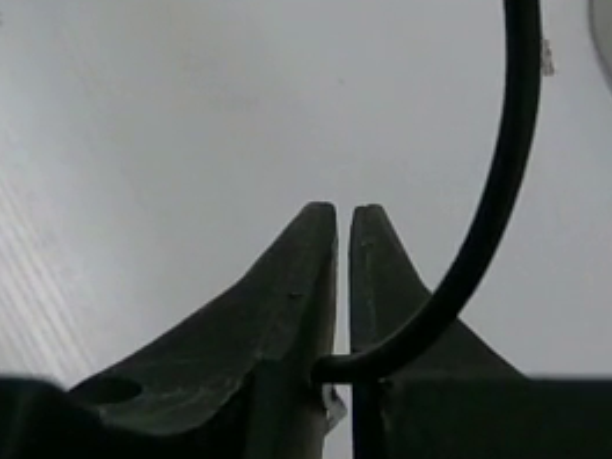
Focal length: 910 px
| deeper object, point (x=237, y=406) vs point (x=181, y=265) | Point (x=181, y=265). |
| point (x=12, y=147)–point (x=379, y=59) distance | 0.216 m. |
| measured distance point (x=79, y=177) to point (x=181, y=265) | 0.068 m. |
| distance camera to point (x=209, y=223) | 0.485 m. |
| camera-nearest of point (x=379, y=59) and point (x=79, y=177) | Point (x=79, y=177). |
| point (x=12, y=147) z distance from camera | 0.468 m. |
| point (x=237, y=45) depth estimate | 0.522 m. |
